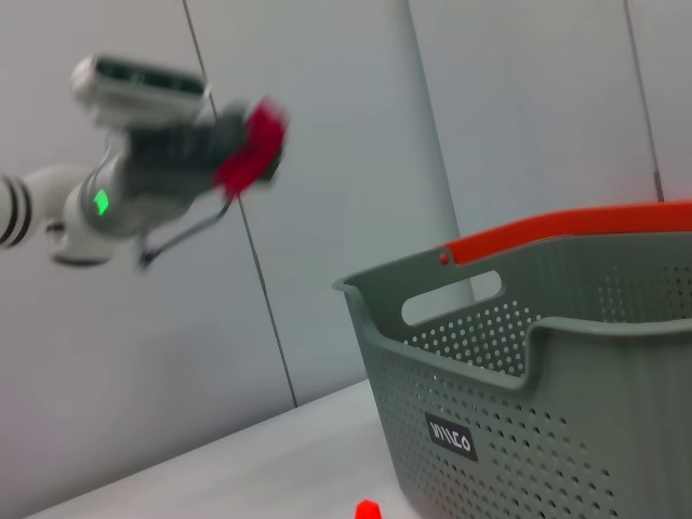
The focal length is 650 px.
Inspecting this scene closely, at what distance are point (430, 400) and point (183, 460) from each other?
0.474m

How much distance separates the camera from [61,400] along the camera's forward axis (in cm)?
79.0

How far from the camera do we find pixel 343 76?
89.1 cm

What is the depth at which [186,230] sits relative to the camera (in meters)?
0.830

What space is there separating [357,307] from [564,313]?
0.245 meters

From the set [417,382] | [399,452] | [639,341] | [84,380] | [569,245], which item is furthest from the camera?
[84,380]

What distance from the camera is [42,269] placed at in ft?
2.536

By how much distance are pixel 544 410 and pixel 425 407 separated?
13.0 centimetres

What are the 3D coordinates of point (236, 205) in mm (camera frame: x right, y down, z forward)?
(-152, -72, 851)

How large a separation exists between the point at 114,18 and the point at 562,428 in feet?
2.329

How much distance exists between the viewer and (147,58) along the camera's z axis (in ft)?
2.632

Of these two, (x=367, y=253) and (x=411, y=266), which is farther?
(x=367, y=253)

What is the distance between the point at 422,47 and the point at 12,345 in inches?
24.98

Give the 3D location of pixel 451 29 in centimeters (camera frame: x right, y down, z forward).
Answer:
(12.1, -28.4, 80.8)

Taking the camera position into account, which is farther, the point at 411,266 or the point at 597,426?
the point at 411,266

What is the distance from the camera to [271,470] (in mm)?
699

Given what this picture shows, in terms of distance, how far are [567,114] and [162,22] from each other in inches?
19.35

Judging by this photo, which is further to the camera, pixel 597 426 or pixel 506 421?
pixel 506 421

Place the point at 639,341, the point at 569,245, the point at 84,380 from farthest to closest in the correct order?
the point at 84,380
the point at 569,245
the point at 639,341

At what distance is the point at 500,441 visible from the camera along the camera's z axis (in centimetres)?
36.6

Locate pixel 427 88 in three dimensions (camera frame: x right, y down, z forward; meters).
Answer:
(0.103, -0.239, 0.906)

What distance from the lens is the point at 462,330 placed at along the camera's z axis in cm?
62.2

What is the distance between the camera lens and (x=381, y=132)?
91.6 cm
